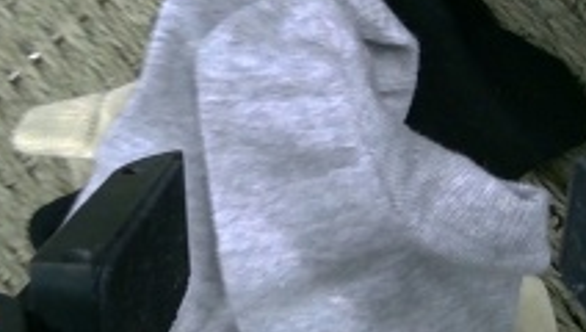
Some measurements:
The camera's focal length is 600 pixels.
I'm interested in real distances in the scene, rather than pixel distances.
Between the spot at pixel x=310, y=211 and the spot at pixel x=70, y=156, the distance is 6.0 centimetres.
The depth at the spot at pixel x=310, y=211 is 13.1 centimetres.
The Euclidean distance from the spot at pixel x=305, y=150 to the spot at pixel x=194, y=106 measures 2.7 centimetres.
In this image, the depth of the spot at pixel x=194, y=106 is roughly 13.3 centimetres.
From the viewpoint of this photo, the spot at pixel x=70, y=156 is 14.6 centimetres away.
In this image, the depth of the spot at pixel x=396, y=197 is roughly 12.8 centimetres.
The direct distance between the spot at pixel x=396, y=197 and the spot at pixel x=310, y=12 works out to 4.6 centimetres.
